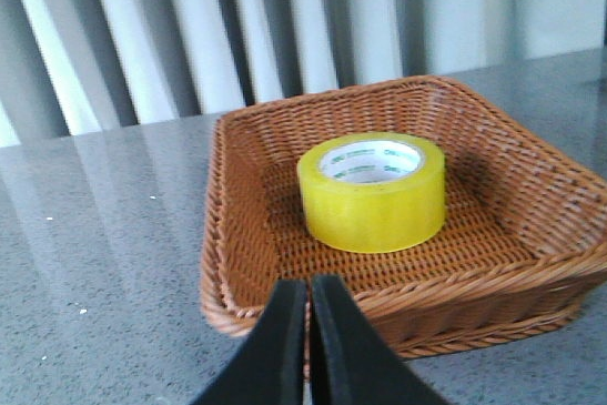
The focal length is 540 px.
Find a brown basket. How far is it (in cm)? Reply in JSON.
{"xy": [536, 232], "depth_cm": 36.1}
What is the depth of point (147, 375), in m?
0.321
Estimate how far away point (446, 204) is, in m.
0.435
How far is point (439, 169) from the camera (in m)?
0.382
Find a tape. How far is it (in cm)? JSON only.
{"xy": [371, 185], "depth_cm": 37.0}
